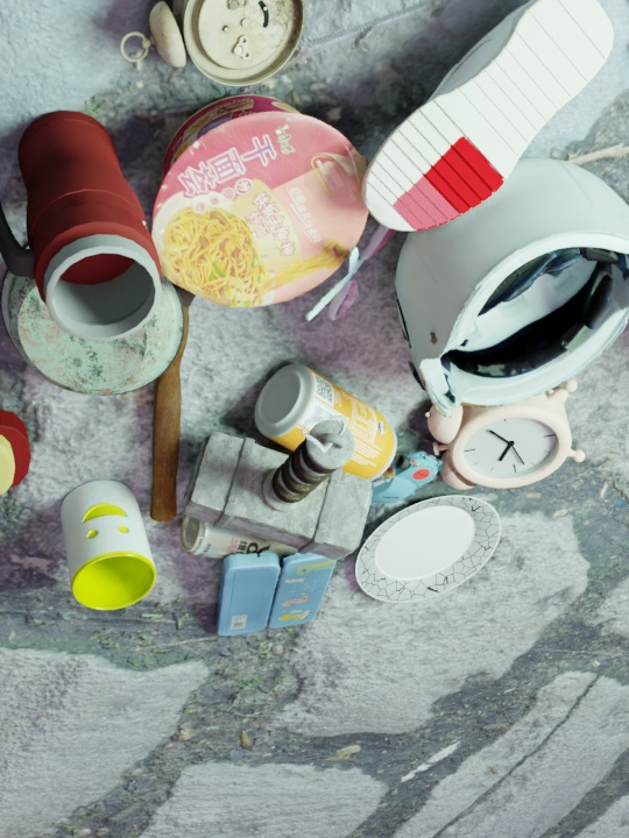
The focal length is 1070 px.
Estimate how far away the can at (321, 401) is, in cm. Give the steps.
Edges: (262, 387), (391, 465)
Real size ≈ 15.2 cm
Size in the image = √((391 - 262)² + (465 - 387)²) = 151 px
Distance from the camera = focal length × real size / size in the image = 1070 × 15.2 / 151 = 107.7 cm
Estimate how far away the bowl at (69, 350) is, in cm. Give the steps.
Edges: (3, 320), (182, 331)
Real size ≈ 15.1 cm
Size in the image = √((182 - 3)² + (331 - 320)²) = 179 px
Distance from the camera = focal length × real size / size in the image = 1070 × 15.1 / 179 = 90.3 cm
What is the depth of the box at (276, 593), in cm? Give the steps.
Edges: (219, 590), (326, 590)
Real size ≈ 12.2 cm
Size in the image = 326 - 219 = 107 px
Distance from the camera = focal length × real size / size in the image = 1070 × 12.2 / 107 = 122.0 cm
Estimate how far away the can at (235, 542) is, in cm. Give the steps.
Edges: (181, 520), (293, 553)
Real size ≈ 12.8 cm
Size in the image = √((293 - 181)² + (553 - 520)²) = 117 px
Distance from the camera = focal length × real size / size in the image = 1070 × 12.8 / 117 = 117.1 cm
